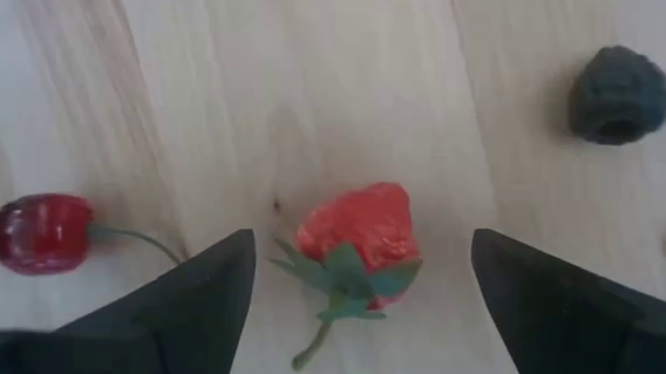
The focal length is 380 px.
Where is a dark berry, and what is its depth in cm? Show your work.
Pixel: (620, 93)
Opposite edges: (602, 143), (638, 53)
Apparent size = √((638 - 602)² + (143 - 53)²) = 97 px
True size ≈ 2.5 cm
Depth = focal length · true size / apparent size = 380 · 2.5 / 97 = 9.8 cm
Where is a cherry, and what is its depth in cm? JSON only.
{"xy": [42, 233], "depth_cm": 9.8}
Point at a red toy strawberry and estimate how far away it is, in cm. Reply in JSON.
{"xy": [354, 244], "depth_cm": 8.9}
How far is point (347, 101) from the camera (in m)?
0.114
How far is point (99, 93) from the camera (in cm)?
11.5
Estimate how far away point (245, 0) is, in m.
0.113
